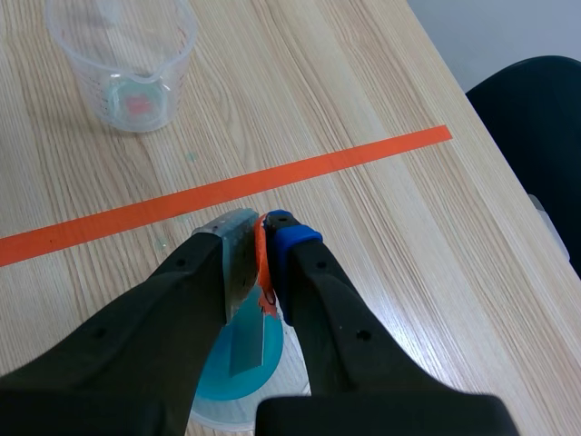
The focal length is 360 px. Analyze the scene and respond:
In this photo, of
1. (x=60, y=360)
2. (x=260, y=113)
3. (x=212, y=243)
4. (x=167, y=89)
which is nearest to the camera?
(x=60, y=360)

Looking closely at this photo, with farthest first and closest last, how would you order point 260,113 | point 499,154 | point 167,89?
point 499,154
point 260,113
point 167,89

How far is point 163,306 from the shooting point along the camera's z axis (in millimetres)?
73

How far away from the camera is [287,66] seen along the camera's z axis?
0.39m

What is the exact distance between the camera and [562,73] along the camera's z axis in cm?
44.1

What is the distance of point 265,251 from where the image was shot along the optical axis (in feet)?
0.37

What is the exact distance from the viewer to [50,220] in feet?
0.86

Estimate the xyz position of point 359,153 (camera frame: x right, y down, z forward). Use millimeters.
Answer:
(67, -66, 371)

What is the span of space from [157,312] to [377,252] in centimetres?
28.3

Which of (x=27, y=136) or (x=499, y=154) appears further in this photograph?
(x=499, y=154)

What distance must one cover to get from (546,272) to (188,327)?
43.1 centimetres

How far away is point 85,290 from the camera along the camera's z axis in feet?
0.81

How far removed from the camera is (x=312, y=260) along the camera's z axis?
0.10 meters

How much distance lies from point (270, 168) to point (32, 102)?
0.676 feet

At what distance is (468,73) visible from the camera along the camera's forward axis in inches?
36.56

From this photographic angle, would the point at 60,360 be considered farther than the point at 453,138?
No

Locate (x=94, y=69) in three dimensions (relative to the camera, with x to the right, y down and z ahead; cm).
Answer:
(-12.8, -9.4, 22.4)

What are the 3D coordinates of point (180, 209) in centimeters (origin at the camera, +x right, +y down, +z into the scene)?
(-9.5, -0.6, 29.1)

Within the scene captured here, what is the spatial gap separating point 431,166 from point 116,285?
0.33m

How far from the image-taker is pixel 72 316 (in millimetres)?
239

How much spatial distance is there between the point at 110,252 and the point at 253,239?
185 millimetres

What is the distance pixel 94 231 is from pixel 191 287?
0.723 feet

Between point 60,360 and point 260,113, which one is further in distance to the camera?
point 260,113
